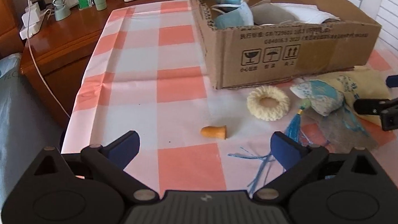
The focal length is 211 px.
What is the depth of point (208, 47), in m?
0.221
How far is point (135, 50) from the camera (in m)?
0.290
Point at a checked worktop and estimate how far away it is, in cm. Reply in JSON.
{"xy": [180, 164], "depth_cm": 17.1}
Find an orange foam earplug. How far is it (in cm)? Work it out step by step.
Location: (214, 132)
Edge pixels: (200, 133), (227, 132)
Size in the image = √((227 - 200)² + (133 - 132)²) = 27 px
True size ≈ 2.5 cm
Distance from the camera = focal length × true size / size in the image = 211 × 2.5 / 27 = 19.5 cm
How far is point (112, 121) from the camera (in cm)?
20.0
